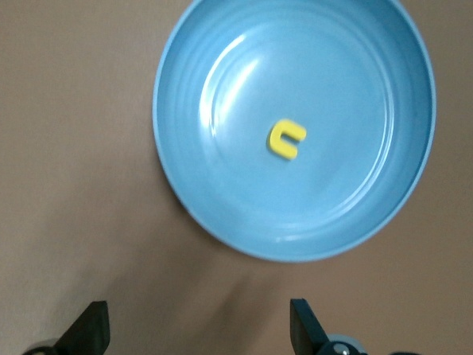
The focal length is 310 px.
Quick one: lateral offset from the jaws to the yellow letter (cm)? Return JSON. Use signs: + is right.
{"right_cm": 5.1}
How far is the blue plate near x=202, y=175 from where the picture was taken (cm)? Return JSON.
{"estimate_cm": 21.2}
Suppose you drive the end effector forward by 3cm. Would you still come up short of the yellow letter? Return JSON.
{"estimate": true}
How much up or down, in gripper terms, separates the jaws' aim from the yellow letter (cm)? Return JSON. Positive means up.
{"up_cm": 9.0}
